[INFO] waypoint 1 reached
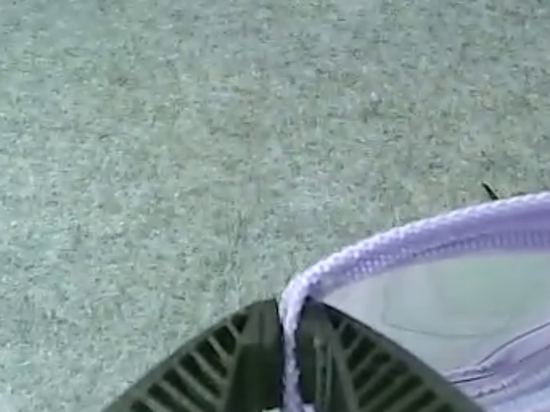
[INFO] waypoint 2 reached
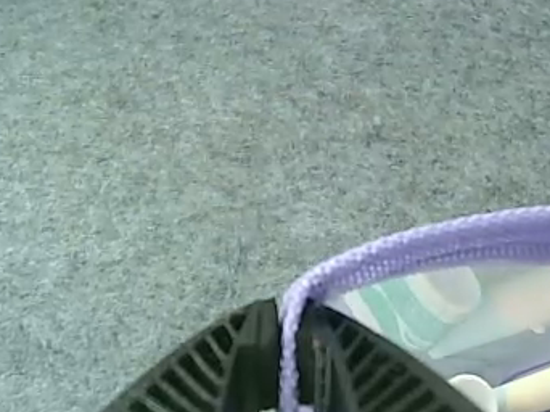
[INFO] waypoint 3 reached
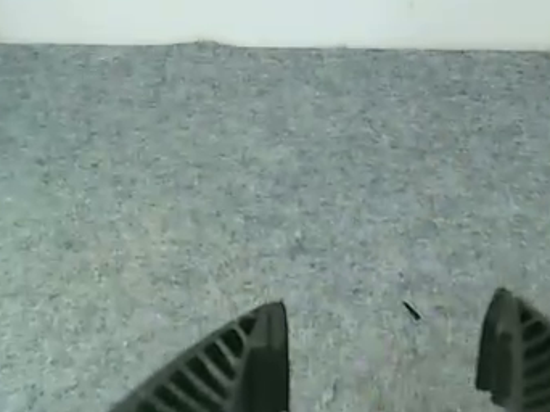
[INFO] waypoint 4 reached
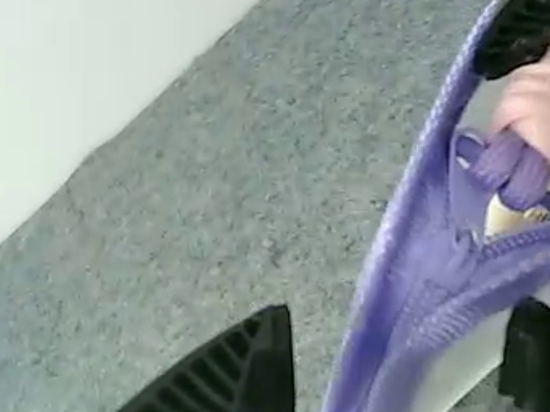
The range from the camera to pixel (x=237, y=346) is 12.3 centimetres.
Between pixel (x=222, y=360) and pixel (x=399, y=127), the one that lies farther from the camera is pixel (x=399, y=127).
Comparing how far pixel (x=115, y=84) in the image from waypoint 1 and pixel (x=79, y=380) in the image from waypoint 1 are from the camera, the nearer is pixel (x=79, y=380) in the image from waypoint 1.
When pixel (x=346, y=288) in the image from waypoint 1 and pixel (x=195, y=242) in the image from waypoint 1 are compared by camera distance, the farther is pixel (x=195, y=242) in the image from waypoint 1.
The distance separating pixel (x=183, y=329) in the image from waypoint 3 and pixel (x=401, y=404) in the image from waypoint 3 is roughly 12.2 centimetres.
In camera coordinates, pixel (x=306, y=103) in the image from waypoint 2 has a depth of 39.2 centimetres.
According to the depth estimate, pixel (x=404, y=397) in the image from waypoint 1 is 10.3 centimetres from the camera.
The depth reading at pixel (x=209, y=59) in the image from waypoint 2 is 40.3 centimetres.
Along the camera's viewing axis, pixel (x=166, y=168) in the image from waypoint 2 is 36.8 centimetres out.
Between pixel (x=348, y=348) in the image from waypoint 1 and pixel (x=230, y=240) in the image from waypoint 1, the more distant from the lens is pixel (x=230, y=240) in the image from waypoint 1.
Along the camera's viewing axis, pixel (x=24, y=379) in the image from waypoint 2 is 32.7 centimetres out.
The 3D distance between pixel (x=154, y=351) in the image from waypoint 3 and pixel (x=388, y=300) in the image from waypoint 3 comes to 12.4 centimetres.
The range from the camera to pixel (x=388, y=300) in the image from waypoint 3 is 37.8 centimetres.
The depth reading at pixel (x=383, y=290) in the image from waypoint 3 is 38.2 centimetres.
